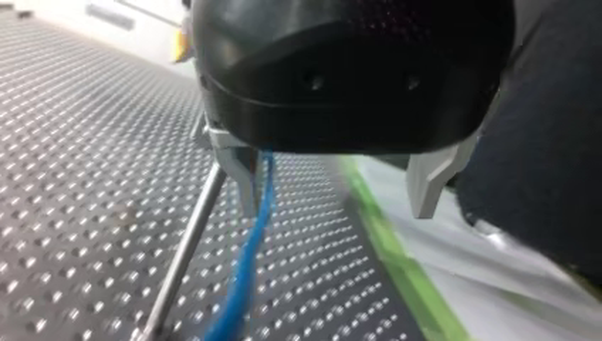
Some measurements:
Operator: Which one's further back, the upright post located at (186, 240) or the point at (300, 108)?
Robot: The upright post located at (186, 240).
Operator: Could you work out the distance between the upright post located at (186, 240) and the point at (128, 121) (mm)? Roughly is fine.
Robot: 313mm.
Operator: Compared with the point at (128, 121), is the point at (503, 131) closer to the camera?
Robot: No.
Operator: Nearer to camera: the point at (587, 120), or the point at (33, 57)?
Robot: The point at (33, 57).
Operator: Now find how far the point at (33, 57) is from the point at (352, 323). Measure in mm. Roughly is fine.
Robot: 486mm.
